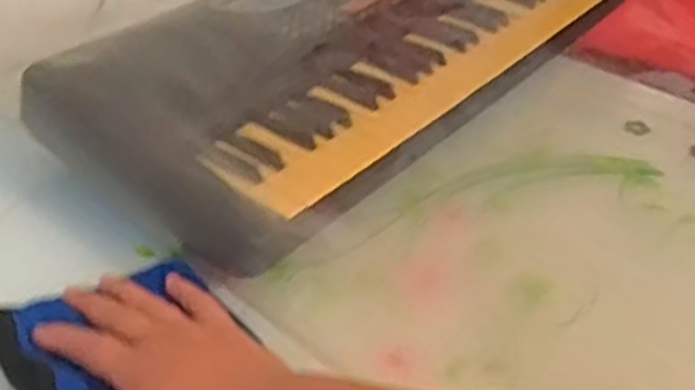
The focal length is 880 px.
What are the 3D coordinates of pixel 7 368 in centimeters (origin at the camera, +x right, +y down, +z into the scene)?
(-20.7, 10.6, 52.8)

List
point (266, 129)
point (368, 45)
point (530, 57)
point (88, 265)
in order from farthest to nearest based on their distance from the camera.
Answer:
point (530, 57) > point (368, 45) > point (266, 129) > point (88, 265)

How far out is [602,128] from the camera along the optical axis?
2.811ft

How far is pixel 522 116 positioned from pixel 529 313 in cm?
25.6

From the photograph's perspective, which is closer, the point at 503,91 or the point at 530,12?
the point at 503,91

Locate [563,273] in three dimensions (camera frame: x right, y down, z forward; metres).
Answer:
(0.161, 0.058, 0.672)

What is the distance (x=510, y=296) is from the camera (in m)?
0.652

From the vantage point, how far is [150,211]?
0.628 meters

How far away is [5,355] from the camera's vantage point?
53.2 centimetres

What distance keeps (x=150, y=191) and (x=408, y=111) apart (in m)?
0.249

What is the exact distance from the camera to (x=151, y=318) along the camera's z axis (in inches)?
21.82

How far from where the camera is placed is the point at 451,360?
1.946 feet

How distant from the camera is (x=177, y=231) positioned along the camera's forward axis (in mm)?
613

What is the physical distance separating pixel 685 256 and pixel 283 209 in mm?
334

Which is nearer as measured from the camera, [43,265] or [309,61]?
[43,265]

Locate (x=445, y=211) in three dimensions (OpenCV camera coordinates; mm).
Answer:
(78, 13, 719)

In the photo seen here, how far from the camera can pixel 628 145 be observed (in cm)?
83.8

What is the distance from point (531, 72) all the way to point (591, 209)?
203 mm

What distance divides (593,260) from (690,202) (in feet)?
0.460

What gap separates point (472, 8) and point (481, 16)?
1.6 centimetres

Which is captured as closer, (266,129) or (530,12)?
(266,129)

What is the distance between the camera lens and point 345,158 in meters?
0.696

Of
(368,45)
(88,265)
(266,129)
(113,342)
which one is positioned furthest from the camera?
(368,45)
